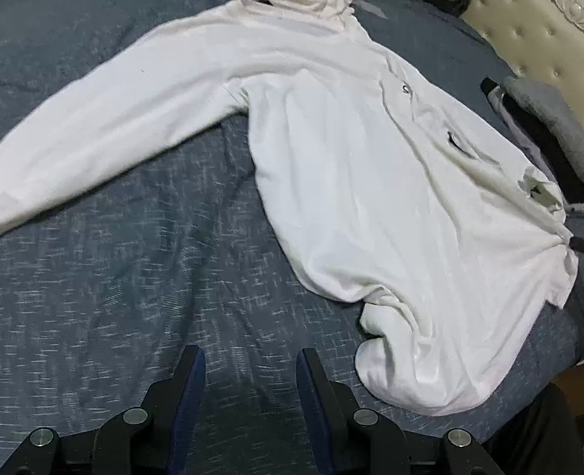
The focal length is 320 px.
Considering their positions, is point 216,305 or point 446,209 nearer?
point 216,305

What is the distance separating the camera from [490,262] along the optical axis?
1.108 ft

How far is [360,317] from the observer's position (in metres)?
0.257

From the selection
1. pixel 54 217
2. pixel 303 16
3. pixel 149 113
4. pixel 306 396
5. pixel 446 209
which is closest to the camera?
pixel 306 396

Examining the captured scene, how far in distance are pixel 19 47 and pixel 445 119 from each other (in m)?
0.665

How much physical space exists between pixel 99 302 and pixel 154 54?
0.986ft

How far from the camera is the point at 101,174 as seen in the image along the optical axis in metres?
0.239

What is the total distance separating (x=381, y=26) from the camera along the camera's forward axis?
624mm

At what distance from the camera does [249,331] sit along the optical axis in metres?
0.225

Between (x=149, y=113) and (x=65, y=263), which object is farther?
(x=149, y=113)

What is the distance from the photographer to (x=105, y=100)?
0.271m

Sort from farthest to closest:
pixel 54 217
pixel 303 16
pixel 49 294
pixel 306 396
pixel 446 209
pixel 303 16 > pixel 446 209 > pixel 54 217 > pixel 49 294 > pixel 306 396

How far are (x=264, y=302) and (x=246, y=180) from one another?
0.384ft

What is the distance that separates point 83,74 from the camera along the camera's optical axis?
0.291m

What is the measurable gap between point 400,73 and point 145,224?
461mm

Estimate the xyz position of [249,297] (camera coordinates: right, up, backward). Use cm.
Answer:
(-3.1, -4.5, -23.9)

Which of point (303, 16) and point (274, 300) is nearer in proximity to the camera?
point (274, 300)

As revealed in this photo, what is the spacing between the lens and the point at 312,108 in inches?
13.96

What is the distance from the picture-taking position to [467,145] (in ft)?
1.470

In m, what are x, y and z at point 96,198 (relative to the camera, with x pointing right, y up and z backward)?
(-0.165, 0.037, -0.239)

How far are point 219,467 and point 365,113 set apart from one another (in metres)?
0.400

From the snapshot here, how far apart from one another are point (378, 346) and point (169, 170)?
23.1 cm

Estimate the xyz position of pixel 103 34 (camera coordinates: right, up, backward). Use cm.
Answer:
(-25.2, 30.1, -33.7)
